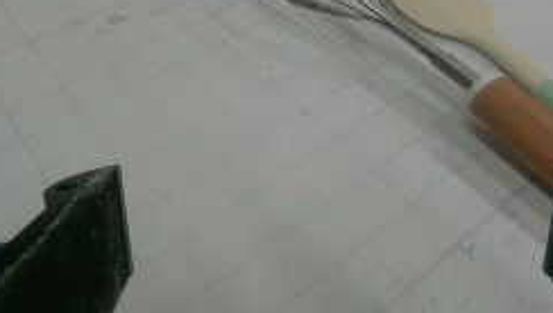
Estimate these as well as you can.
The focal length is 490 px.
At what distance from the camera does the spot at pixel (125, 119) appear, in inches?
About 7.8 in.
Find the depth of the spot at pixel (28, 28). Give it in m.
The spot at pixel (28, 28) sits about 0.240 m away.
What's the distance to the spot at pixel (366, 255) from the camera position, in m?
0.157 m, roughly.
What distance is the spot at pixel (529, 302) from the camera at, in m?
0.145 m.
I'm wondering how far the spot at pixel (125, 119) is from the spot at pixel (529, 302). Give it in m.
About 0.158 m.
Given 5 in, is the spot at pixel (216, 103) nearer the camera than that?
No.
